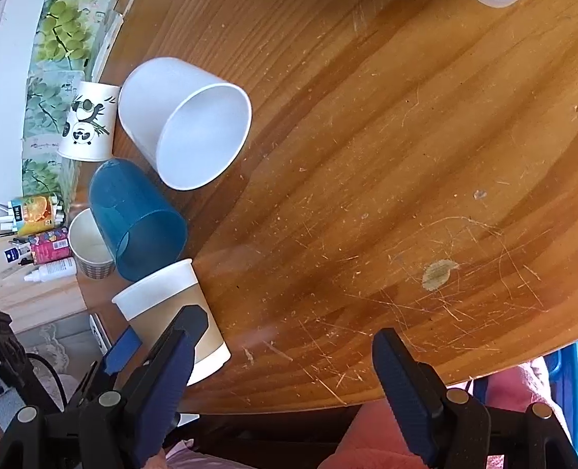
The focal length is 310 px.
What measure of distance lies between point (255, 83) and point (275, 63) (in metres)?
0.018

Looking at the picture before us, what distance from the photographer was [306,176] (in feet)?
0.528

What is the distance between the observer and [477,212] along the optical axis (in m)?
0.110

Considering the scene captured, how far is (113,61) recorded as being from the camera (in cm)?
30.2

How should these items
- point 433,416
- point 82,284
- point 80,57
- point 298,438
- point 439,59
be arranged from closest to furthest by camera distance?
point 433,416
point 439,59
point 80,57
point 82,284
point 298,438

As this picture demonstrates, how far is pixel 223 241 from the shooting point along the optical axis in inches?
8.43

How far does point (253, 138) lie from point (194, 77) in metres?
0.051

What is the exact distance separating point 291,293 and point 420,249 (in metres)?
0.082

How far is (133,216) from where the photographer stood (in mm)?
199

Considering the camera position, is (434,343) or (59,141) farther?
(59,141)

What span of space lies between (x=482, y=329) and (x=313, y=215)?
0.101 m

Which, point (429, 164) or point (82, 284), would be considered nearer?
point (429, 164)

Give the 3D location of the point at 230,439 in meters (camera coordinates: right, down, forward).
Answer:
(-0.340, 1.200, 1.535)

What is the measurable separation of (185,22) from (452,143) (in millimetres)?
221

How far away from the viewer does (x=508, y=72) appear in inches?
3.51

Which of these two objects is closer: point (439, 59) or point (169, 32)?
point (439, 59)

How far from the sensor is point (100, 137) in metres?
0.281

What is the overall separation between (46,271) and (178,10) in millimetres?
610

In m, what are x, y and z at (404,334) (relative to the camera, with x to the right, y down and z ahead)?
(0.056, 0.048, 0.140)

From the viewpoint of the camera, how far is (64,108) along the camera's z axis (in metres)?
0.428

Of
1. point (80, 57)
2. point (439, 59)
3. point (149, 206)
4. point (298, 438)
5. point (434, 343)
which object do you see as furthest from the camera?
point (298, 438)

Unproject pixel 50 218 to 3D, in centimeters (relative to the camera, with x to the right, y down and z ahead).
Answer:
(-52.5, -4.3, 54.6)

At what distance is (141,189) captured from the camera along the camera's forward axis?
21.7 centimetres
